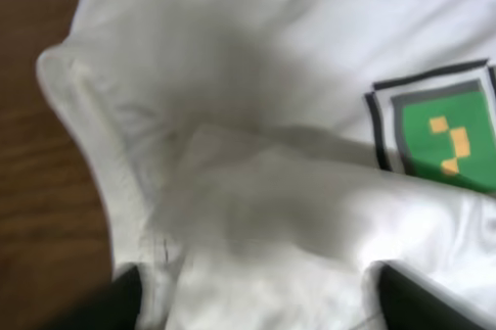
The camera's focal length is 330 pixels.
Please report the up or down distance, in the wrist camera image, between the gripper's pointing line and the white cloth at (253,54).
1.7 inches up.
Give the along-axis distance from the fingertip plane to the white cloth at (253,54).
5.4 inches.
